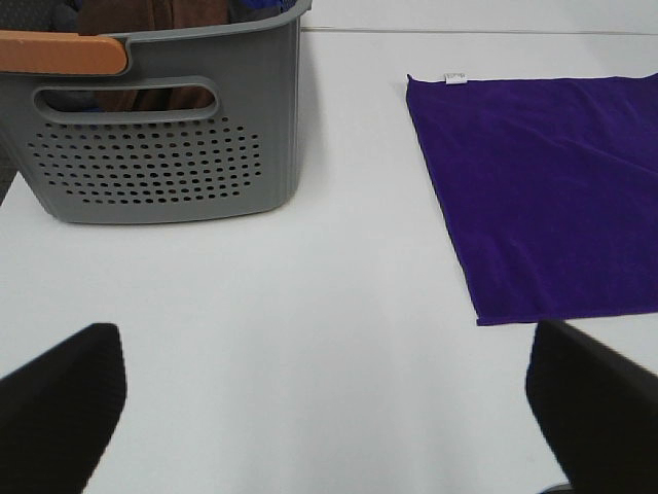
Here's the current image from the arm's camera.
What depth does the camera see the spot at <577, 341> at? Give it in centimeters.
That's 10.5cm.
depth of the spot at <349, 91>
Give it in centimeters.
It's about 59.5cm away.
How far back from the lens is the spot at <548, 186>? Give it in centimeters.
Looks like 50.1cm.
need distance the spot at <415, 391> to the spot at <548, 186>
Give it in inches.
10.1in
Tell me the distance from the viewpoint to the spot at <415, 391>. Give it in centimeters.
The depth is 36.7cm.
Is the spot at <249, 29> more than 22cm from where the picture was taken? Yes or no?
yes
